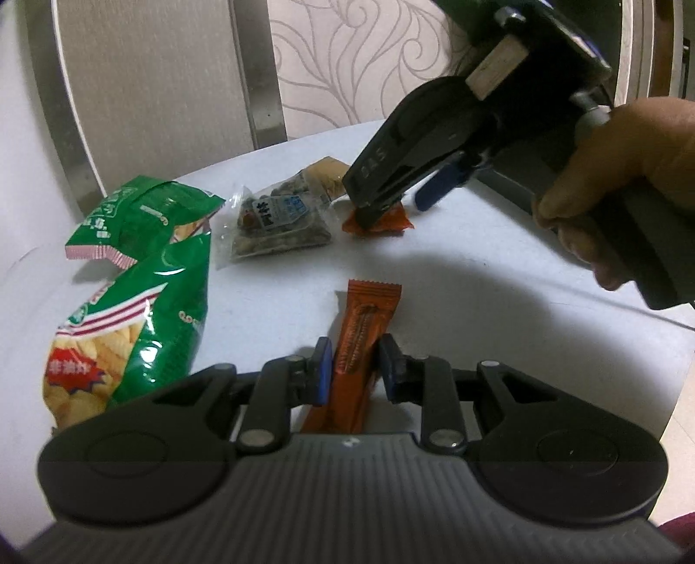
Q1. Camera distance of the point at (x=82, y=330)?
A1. Looks like 9.8cm.

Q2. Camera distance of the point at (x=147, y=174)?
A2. Looks like 44.4cm.

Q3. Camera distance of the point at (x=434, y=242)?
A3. Looks like 24.6cm.

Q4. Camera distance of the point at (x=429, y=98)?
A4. Looks like 11.9cm.

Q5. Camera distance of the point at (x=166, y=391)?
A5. Looks like 7.4cm.

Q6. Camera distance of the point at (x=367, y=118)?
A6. Looks like 63.4cm.

